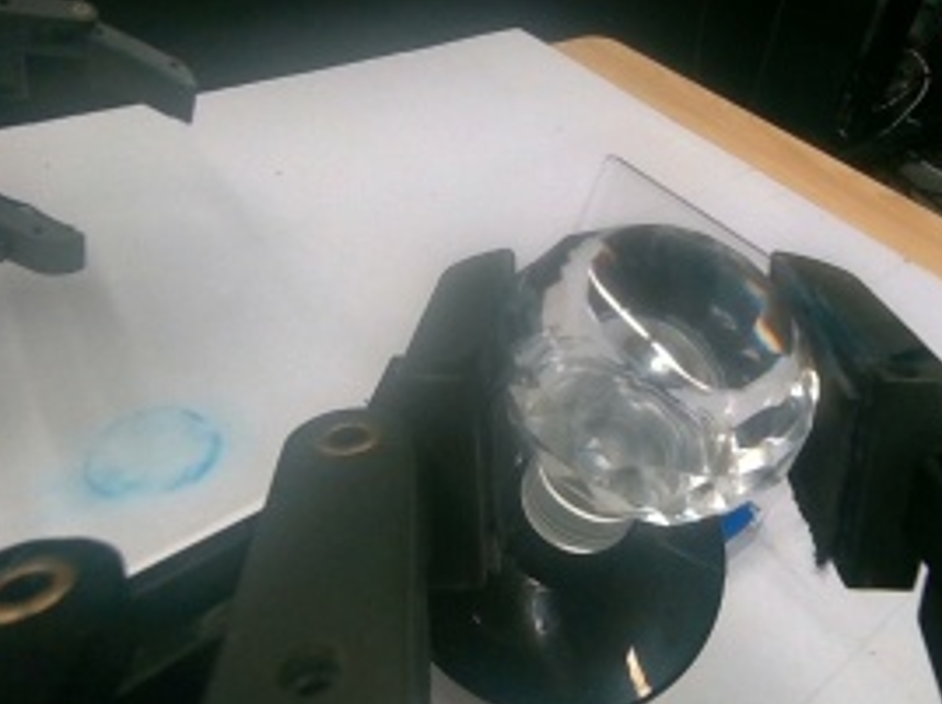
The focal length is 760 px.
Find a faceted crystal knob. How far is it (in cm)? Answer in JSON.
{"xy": [660, 376], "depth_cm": 8.5}
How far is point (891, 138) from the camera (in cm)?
188.3
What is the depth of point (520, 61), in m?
0.62
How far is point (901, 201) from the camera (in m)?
0.54
